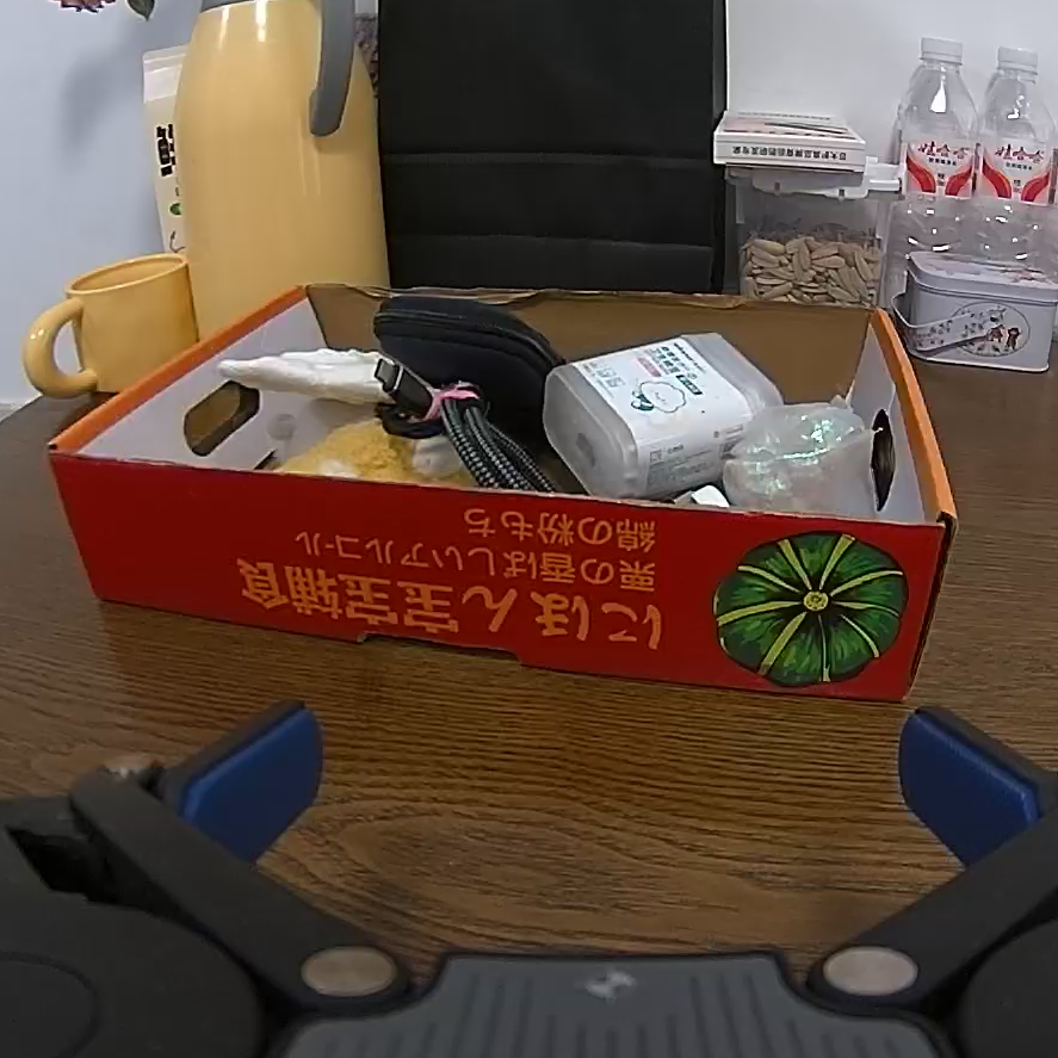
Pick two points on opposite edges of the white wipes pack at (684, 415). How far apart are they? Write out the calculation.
Physical span ≈ 9.8 cm
Opposite edges: (552, 446), (780, 394)
Span in the image = sqrt((780 - 552)^2 + (446 - 394)^2) = 234 px
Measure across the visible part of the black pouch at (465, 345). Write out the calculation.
Physical span ≈ 7.7 cm
Opposite edges: (391, 295), (543, 397)
Span in the image = sqrt((543 - 391)^2 + (397 - 295)^2) = 183 px
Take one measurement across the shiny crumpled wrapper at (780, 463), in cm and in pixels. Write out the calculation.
Physical span ≈ 5.6 cm
Opposite edges: (724, 467), (872, 457)
Span in the image = sqrt((872 - 724)^2 + (467 - 457)^2) = 148 px
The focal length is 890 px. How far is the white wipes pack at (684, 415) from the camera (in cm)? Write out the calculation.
Distance from the camera = focal length * physical span / span in the image = 890 * 9.8 / 234 = 37.3 cm
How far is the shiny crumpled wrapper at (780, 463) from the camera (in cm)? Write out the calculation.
Distance from the camera = focal length * physical span / span in the image = 890 * 5.6 / 148 = 33.7 cm
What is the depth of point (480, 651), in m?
0.30
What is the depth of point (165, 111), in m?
0.55
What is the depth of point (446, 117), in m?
0.60
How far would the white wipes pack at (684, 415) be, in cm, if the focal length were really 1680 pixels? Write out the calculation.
Distance from the camera = focal length * physical span / span in the image = 1680 * 9.8 / 234 = 70.4 cm
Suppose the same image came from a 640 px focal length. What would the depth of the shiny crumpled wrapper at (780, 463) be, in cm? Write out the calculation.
Distance from the camera = focal length * physical span / span in the image = 640 * 5.6 / 148 = 24.2 cm
